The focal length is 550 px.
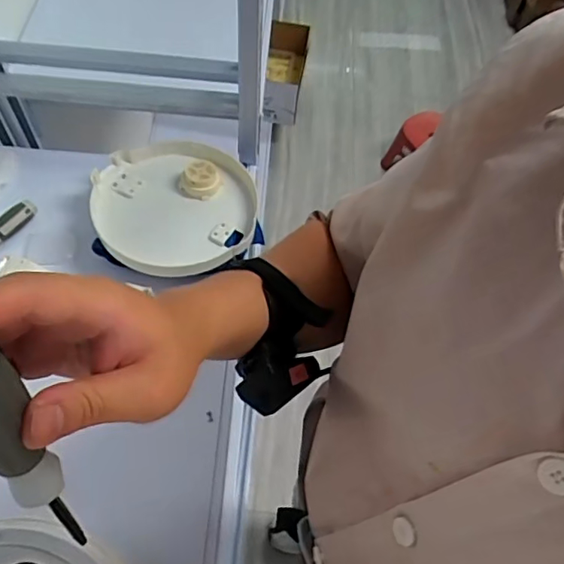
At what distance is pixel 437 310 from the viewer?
289mm

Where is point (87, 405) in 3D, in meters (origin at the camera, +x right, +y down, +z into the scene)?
(-0.085, 0.054, 0.240)

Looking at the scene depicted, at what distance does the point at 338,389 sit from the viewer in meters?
0.385

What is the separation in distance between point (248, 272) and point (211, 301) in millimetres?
62

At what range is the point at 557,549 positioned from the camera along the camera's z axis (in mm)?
219

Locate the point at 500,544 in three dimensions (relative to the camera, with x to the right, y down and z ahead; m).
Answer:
(0.096, 0.116, 0.242)

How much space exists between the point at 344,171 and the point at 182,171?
1.481 metres

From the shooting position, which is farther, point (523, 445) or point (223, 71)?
point (223, 71)

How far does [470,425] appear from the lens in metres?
0.259

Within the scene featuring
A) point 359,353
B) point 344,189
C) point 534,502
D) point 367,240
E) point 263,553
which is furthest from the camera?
point 344,189

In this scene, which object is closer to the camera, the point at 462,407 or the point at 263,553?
the point at 462,407

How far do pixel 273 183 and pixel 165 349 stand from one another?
1.769m

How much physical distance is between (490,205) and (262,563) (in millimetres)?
1363

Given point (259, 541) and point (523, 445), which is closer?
point (523, 445)

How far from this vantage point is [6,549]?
37.4 cm

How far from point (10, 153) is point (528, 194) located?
2.480ft

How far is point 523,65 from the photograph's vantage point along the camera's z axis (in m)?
0.277

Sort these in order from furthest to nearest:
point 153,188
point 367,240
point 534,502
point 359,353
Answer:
point 153,188
point 367,240
point 359,353
point 534,502

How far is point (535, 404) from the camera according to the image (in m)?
0.230

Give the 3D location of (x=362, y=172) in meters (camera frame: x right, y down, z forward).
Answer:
(0.322, -0.440, 2.207)

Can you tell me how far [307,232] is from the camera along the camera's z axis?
0.470m

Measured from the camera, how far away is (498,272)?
267mm
